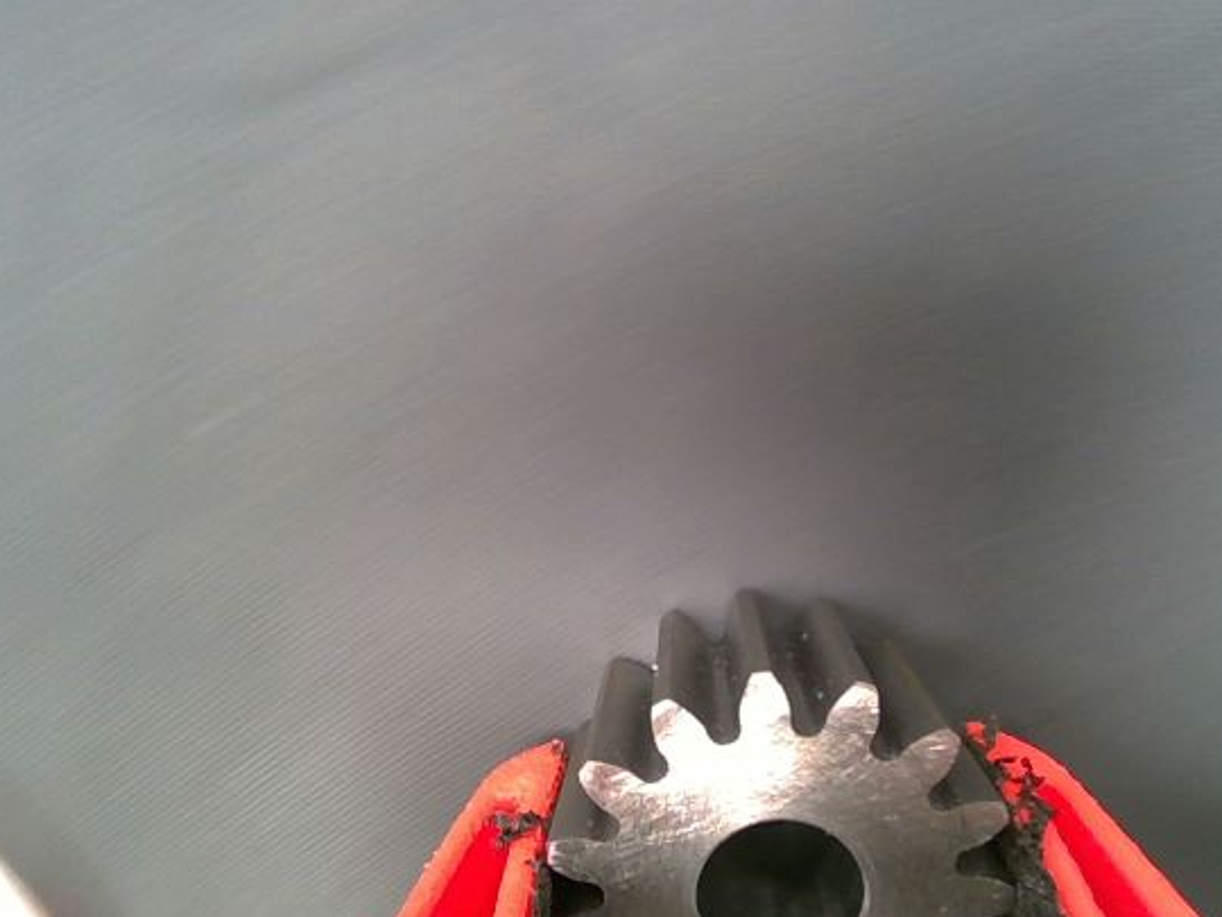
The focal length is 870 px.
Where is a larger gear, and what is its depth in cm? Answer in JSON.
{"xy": [775, 870], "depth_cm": 8.8}
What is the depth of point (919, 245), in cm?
9.0
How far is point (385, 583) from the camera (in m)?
0.098
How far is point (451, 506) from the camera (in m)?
0.096
